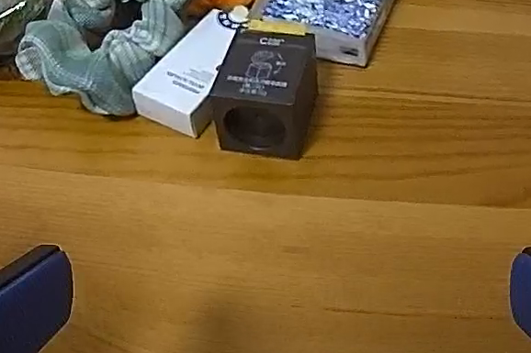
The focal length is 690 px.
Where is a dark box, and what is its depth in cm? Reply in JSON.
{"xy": [261, 93], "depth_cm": 25.0}
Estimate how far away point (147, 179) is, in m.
0.267
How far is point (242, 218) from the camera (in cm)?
25.1
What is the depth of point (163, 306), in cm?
22.7
